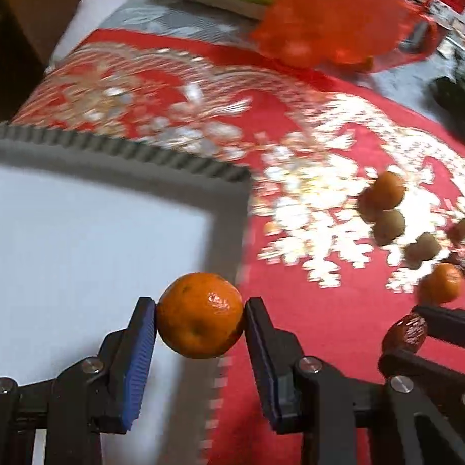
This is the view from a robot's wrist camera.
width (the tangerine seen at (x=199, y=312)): 1.2 inches
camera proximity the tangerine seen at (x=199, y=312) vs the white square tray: the tangerine
